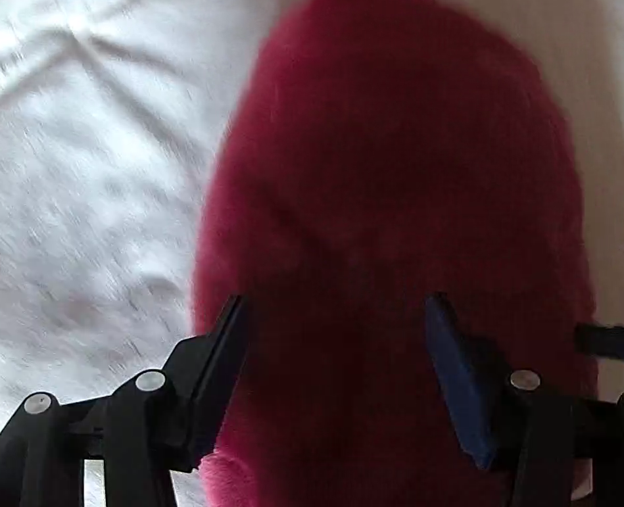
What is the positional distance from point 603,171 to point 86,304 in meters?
0.428

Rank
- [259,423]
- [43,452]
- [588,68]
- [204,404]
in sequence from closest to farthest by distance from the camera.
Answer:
1. [43,452]
2. [204,404]
3. [259,423]
4. [588,68]

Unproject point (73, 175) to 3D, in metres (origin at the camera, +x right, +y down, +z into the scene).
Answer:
(-0.130, -0.037, 0.193)

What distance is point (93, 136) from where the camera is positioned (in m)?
0.197

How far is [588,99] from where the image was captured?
0.323 m

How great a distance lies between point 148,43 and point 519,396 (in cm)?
25.1

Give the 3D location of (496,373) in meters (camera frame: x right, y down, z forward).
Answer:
(0.041, 0.029, 0.085)

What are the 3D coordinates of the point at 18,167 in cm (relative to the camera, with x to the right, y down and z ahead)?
(-16.7, -4.1, 18.4)

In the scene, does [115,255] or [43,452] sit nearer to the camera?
[43,452]

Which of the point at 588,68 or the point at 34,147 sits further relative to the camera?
the point at 588,68

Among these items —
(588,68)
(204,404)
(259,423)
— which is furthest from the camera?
(588,68)

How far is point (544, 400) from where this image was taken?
71 mm

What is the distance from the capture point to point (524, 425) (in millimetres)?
68

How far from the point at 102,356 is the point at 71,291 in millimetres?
37

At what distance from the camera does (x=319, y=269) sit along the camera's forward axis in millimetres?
175

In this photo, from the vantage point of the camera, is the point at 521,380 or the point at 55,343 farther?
the point at 55,343

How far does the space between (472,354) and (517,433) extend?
26mm

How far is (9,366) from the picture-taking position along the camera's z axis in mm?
171

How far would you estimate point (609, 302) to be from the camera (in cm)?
29.4

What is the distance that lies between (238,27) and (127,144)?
0.100 meters

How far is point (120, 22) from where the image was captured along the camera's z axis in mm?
203

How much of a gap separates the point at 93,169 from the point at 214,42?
0.106 meters

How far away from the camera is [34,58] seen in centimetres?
18.6
